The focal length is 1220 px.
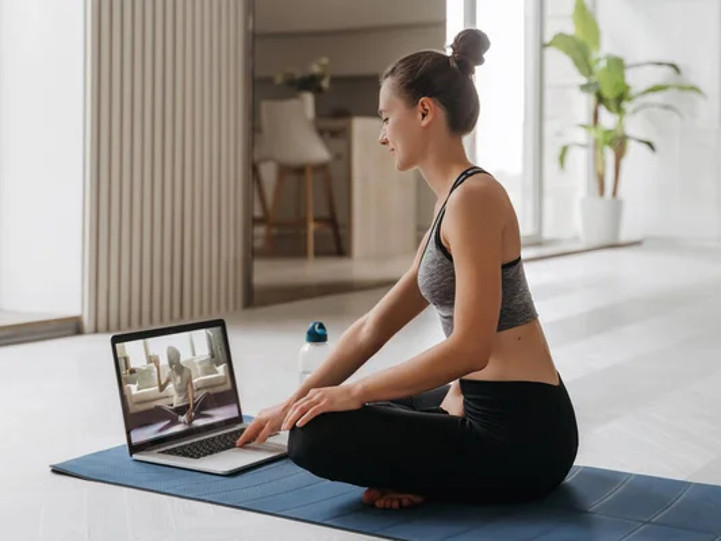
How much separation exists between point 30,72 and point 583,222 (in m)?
5.84

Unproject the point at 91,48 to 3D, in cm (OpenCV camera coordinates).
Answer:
(-96, -79, 434)

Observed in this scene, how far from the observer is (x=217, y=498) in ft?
7.19

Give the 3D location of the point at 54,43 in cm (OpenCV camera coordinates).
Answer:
(-110, -82, 441)

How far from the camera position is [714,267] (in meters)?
7.45

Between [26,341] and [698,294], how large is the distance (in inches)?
129

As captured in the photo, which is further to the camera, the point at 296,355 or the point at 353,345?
the point at 296,355

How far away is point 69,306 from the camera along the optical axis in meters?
4.47

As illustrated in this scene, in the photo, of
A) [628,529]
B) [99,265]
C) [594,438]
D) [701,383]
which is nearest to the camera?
[628,529]

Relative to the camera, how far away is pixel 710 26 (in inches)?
381

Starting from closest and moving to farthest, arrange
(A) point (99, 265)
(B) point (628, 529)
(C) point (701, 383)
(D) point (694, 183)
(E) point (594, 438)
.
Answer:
(B) point (628, 529) → (E) point (594, 438) → (C) point (701, 383) → (A) point (99, 265) → (D) point (694, 183)

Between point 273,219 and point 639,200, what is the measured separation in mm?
5500

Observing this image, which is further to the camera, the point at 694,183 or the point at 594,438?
the point at 694,183

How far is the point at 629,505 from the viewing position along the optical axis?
216 cm

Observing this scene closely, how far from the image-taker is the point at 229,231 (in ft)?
16.9

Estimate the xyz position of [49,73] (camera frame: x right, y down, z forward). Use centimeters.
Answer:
(-113, -71, 443)

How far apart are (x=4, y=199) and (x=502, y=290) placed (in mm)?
2956

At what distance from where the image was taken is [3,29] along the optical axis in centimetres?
451

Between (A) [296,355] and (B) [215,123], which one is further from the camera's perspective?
(B) [215,123]

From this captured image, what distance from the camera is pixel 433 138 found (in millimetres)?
2089

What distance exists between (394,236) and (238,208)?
1309 mm

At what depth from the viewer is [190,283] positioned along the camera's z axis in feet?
16.2

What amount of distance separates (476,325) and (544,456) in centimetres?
30
